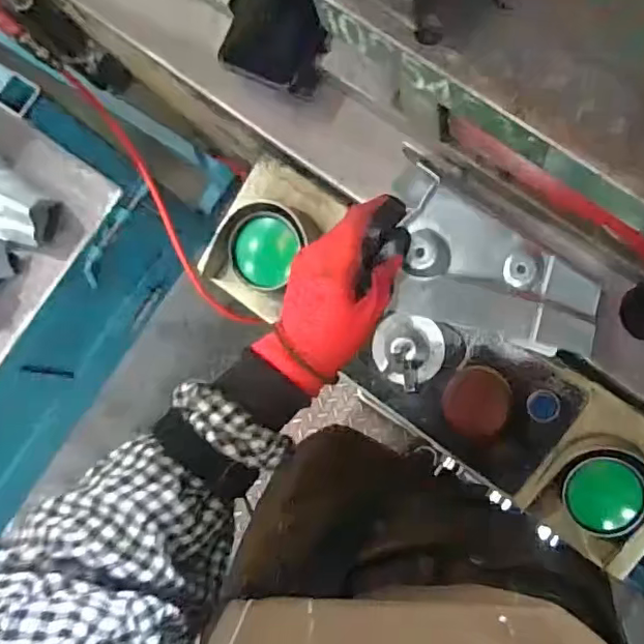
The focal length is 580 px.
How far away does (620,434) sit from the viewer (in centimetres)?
47.0

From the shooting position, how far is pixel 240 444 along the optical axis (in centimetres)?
37.4

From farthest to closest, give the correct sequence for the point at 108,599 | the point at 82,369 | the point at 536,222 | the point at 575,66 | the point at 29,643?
the point at 82,369, the point at 536,222, the point at 575,66, the point at 108,599, the point at 29,643

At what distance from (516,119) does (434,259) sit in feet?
0.363

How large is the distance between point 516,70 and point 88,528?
38.6 cm

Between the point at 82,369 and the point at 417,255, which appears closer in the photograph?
the point at 417,255

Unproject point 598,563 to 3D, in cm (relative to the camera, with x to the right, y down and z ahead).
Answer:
(24.8, 21.6, 46.4)

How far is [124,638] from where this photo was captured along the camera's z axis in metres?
0.296

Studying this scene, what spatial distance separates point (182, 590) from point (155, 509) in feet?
0.165

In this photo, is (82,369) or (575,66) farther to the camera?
(82,369)

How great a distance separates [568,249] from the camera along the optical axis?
1.576ft

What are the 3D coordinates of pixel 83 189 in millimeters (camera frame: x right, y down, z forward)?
(-394, -224, 1111)

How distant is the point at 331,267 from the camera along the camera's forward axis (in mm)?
372

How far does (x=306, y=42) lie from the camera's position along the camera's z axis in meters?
0.548

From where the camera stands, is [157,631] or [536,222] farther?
[536,222]

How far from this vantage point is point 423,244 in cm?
41.8

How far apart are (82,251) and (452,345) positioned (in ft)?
1.906

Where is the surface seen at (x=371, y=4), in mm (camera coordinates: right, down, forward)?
(39, -219, 413)

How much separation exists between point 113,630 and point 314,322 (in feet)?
0.639

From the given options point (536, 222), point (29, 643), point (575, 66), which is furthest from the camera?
point (536, 222)

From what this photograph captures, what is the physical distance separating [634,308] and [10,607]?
0.501 meters

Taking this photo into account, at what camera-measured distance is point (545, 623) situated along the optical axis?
230 mm

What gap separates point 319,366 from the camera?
0.391 metres
